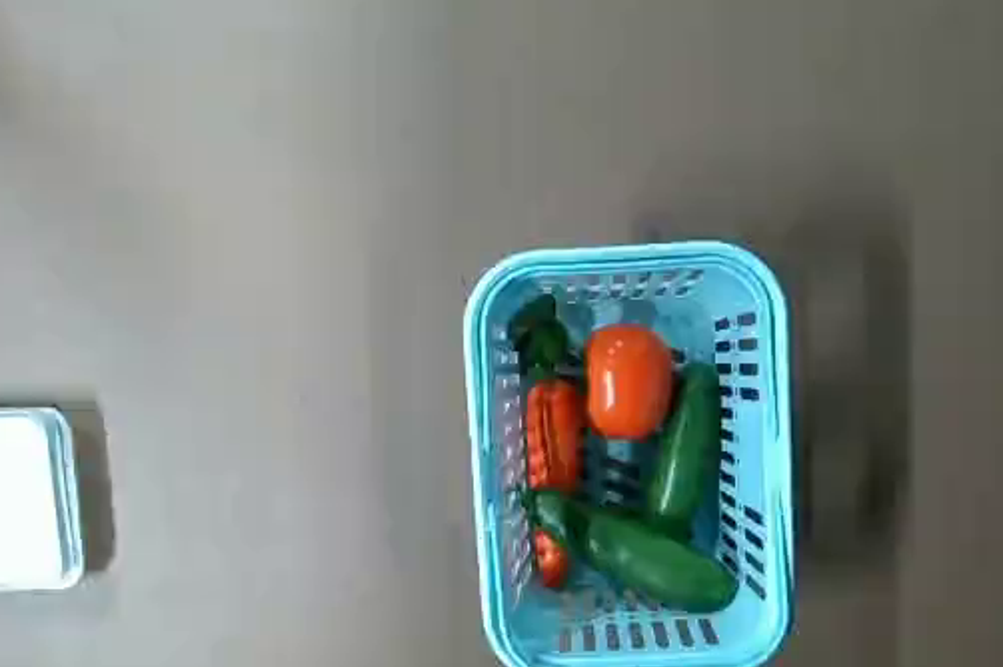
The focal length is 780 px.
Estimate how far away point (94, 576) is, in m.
0.642
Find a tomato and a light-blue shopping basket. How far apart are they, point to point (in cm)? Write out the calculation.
Tomato: pixel (630, 378), depth ≈ 54.8 cm
Light-blue shopping basket: pixel (500, 634), depth ≈ 48.4 cm
Gap across the image ≈ 18.6 cm
Depth gap = 54.8 − 48.4 = 6.4 cm
Distance = √(gap across the image² + depth gap²) = √(18.6² + 6.4²) = 19.7 cm
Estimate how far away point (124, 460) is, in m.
0.632
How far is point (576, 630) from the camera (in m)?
0.548
